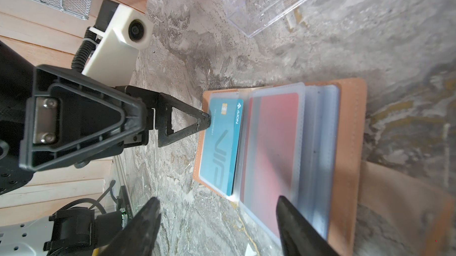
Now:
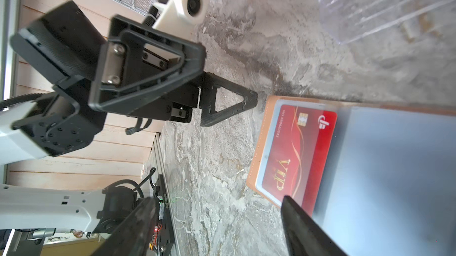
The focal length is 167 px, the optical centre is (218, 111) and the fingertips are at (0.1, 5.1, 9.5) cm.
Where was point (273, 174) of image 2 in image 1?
[211, 163]
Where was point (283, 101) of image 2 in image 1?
[214, 94]
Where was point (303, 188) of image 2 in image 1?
[231, 170]
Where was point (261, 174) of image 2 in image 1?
[202, 165]
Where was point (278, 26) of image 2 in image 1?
[207, 23]
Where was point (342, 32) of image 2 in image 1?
[249, 26]
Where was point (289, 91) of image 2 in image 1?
[218, 84]
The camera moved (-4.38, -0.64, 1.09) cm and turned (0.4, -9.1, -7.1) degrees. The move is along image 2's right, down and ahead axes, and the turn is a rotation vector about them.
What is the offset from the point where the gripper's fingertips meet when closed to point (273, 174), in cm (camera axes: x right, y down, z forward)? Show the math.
Same point in image 1: (211, 163)
Lens distortion: small
Corrected for the turn = (211, 163) rotated by (-0.4, 9.1, 7.1) degrees = (231, 165)
Parallax in x = 231 - 273 = -42 px
Pixels from centre = 231 - 218 = 13 px
Depth = (focal length * move right - pixels from centre * move ahead) / parallax = (167 * (-4.38) - 13 * 1.09) / (-42) = (-731.46 - 14.17) / (-42) = -745.63 / (-42) = 17.8 cm
Right of the camera ~ 5.9 cm
Down from the camera ~ 6.2 cm
Offset = (right, down, depth) - fingertips = (5.9, 6.2, 17.8) - (0.1, 5.1, 9.5) = (5.8, 1.1, 8.3) cm
Between the fingers? no
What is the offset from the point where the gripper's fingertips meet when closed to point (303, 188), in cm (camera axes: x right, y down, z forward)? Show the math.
Same point in image 1: (231, 170)
Lens distortion: small
Corrected for the turn = (231, 170) rotated by (-0.4, 9.1, 7.1) degrees = (250, 175)
Parallax in x = 250 - 303 = -53 px
Pixels from centre = 250 - 218 = 32 px
Depth = (focal length * move right - pixels from centre * move ahead) / parallax = (167 * (-4.38) - 32 * 1.09) / (-53) = (-731.46 - 34.88) / (-53) = -766.34 / (-53) = 14.5 cm
Right of the camera ~ 7.4 cm
Down from the camera ~ 6.2 cm
Offset = (right, down, depth) - fingertips = (7.4, 6.2, 14.5) - (0.1, 5.1, 9.5) = (7.3, 1.1, 5.0) cm
Between the fingers? no
